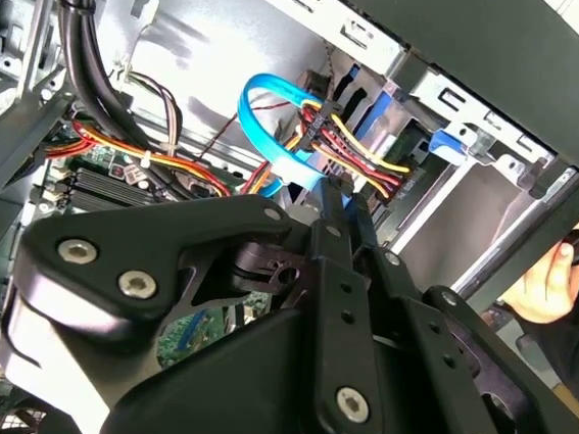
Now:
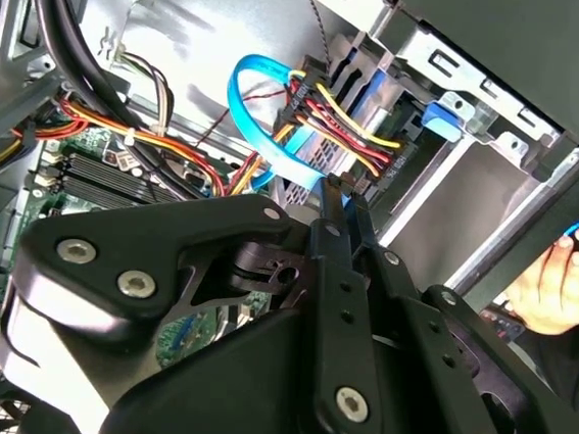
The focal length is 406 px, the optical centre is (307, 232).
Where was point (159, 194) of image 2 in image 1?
[165, 204]
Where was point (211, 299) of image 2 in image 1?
on the gripper
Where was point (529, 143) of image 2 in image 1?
[525, 164]
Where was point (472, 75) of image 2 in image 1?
[477, 108]
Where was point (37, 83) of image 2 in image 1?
[48, 103]
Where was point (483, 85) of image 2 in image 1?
[486, 117]
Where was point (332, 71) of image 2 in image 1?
[335, 87]
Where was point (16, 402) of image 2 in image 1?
[29, 410]
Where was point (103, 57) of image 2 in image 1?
[114, 78]
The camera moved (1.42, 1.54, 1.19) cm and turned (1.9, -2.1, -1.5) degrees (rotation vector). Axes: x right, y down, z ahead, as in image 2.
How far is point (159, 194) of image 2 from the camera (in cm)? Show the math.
Same point in image 1: (165, 204)
Lens distortion: small
Without the rotation = (165, 204) rotated by (-1.9, 2.1, 1.5) degrees = (182, 214)
Shift in x = 182 - 159 = 23 px
Pixels from centre = 182 - 307 = -125 px
Depth = (focal length · move right - pixels from centre · move ahead) / shift = (406 · 1.42 - (-125) · 1.19) / 23 = (576.52 - (-148.75)) / 23 = 725.27 / 23 = 31.5 cm
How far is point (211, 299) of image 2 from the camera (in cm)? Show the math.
Same point in image 1: it moves with the camera, so can't triangulate
Estimated depth ≈ 10.4 cm
